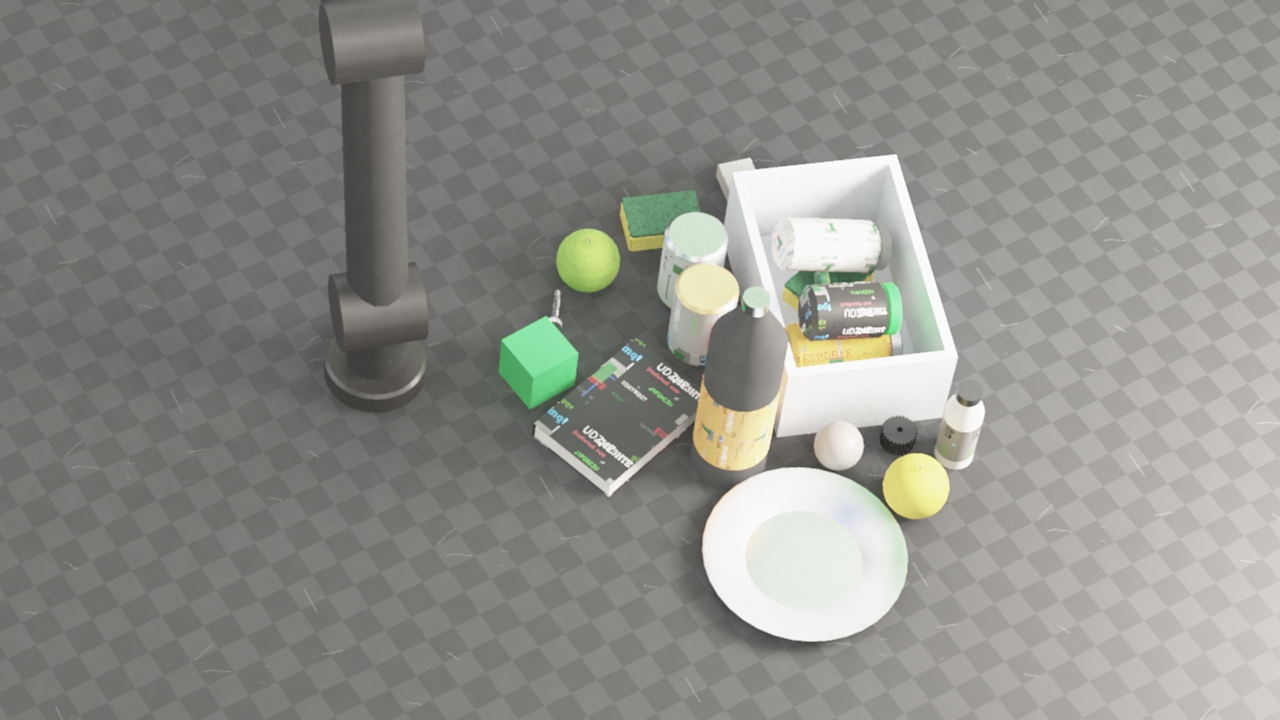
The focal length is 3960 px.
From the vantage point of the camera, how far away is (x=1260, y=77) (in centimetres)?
499.7

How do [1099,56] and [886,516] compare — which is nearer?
[886,516]

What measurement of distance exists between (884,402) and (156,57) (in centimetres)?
100.9

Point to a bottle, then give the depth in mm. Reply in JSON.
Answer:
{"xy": [739, 392], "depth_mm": 4405}

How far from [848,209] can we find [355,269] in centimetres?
66.3

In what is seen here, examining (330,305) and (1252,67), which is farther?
(1252,67)

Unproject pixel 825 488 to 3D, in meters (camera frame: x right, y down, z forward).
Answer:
(0.213, 0.148, 4.555)

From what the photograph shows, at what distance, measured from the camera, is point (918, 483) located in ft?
14.78

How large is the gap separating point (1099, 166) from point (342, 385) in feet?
3.29

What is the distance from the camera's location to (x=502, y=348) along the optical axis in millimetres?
4588

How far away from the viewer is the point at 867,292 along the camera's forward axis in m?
4.56

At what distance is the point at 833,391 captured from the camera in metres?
4.55

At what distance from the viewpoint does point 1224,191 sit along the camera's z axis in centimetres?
488.3

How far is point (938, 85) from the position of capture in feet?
16.22

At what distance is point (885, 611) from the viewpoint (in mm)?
4458

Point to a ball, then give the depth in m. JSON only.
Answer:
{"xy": [838, 445], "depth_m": 4.546}

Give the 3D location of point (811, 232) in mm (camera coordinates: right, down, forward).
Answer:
(201, -149, 4644)

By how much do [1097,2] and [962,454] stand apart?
2.504ft
